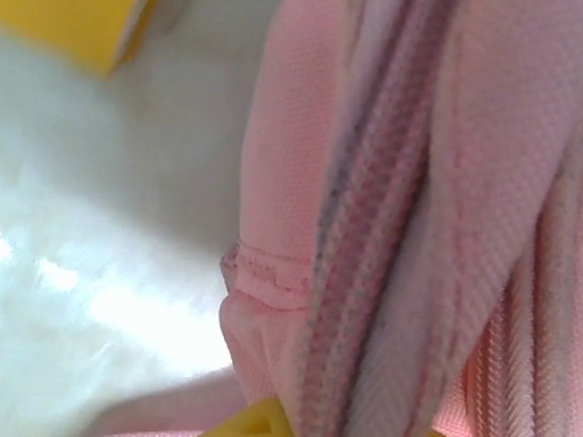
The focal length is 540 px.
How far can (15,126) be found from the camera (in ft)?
0.36

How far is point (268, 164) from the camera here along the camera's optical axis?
0.10 meters

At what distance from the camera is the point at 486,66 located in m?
0.06

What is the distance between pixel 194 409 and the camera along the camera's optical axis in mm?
133

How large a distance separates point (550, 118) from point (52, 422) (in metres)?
0.13

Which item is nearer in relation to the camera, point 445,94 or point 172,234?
point 445,94

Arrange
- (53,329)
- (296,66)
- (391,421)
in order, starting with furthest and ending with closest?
(53,329), (296,66), (391,421)

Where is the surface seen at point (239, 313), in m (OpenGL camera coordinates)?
(-0.011, -0.020, -0.111)

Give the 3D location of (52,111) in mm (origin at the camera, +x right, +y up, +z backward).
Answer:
(-47, 21, -108)

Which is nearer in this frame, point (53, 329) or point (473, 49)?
point (473, 49)

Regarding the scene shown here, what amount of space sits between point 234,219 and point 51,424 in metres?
0.07

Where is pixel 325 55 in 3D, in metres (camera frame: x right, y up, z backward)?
(0.006, 0.029, -0.097)

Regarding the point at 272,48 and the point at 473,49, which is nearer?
the point at 473,49

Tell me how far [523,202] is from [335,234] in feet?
0.07

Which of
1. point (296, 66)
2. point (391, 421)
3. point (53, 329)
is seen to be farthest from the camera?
point (53, 329)

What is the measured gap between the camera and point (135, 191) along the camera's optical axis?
4.52 inches

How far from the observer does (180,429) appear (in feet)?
0.44

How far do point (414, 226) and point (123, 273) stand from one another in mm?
78

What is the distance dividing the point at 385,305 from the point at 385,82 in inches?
1.05

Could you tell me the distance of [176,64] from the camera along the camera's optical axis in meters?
0.11

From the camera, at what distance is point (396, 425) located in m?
0.06

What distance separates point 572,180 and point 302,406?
0.08 m

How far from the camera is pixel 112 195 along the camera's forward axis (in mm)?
115
